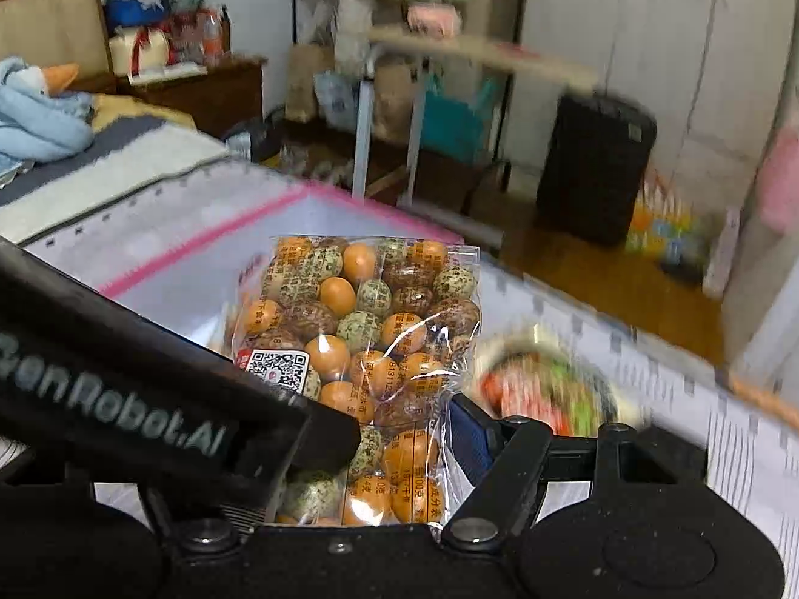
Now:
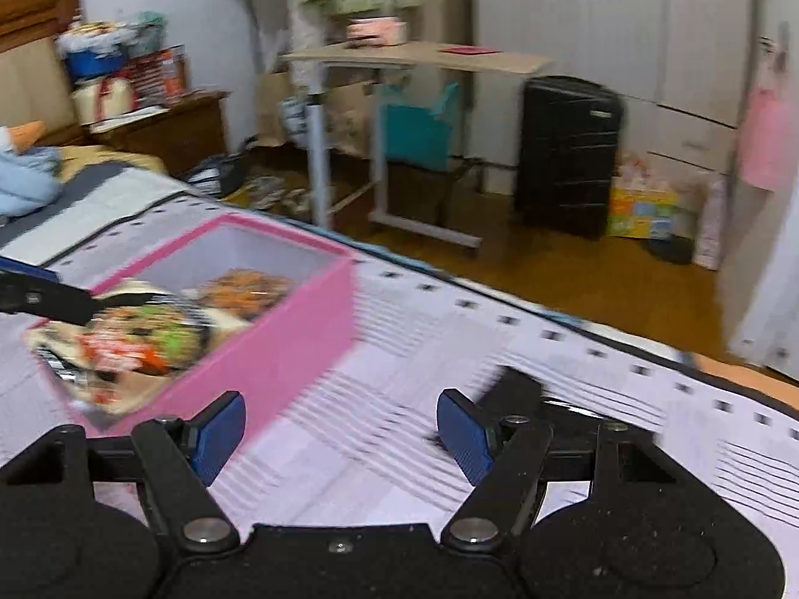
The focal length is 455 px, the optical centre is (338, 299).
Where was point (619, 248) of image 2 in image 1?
[634, 262]
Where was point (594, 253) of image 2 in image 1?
[609, 263]
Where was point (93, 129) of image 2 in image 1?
[130, 80]
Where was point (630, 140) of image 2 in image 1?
[657, 162]
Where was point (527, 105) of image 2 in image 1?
[560, 113]
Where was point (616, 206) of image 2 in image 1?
[636, 221]
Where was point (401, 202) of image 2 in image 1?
[428, 190]
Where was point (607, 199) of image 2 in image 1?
[630, 214]
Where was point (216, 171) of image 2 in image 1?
[248, 137]
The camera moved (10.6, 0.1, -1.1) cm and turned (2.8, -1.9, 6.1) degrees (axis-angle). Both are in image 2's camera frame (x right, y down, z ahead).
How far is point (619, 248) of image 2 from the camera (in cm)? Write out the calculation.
In image 1: (634, 262)
Lens distortion: too large to triangulate
Depth: about 137.1 cm
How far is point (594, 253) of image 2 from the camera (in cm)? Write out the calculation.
In image 1: (609, 263)
Lens distortion: too large to triangulate
Depth: about 136.5 cm
